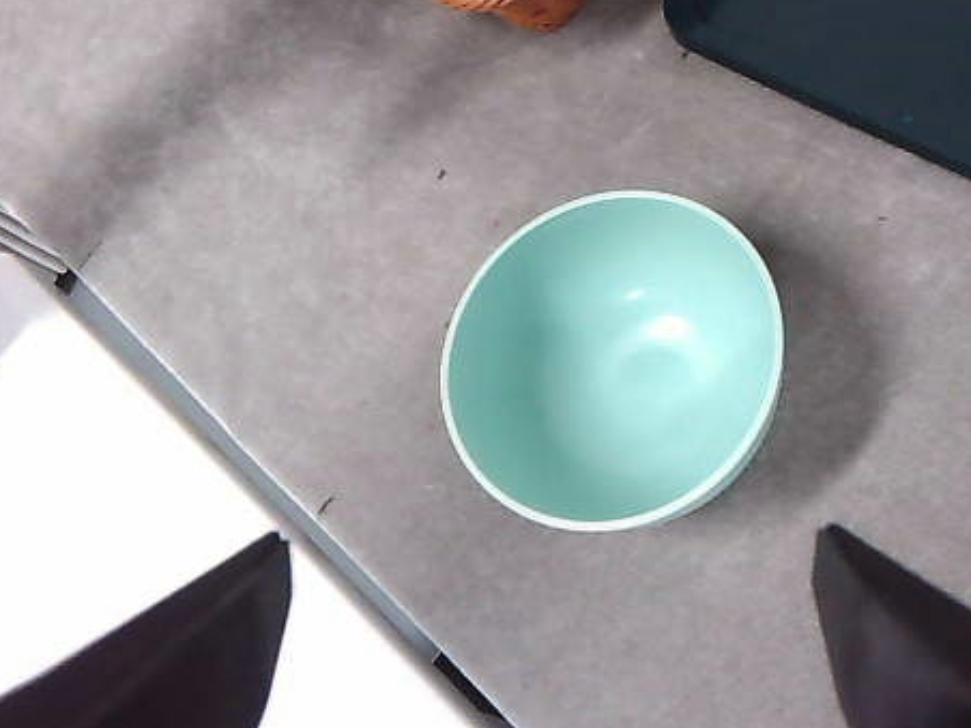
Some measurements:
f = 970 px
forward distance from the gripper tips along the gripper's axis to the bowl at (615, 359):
24.1cm
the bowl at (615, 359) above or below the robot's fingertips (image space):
above
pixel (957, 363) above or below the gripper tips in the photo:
above
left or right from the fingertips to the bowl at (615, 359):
right
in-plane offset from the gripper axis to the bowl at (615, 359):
2.4cm right, 7.5cm down
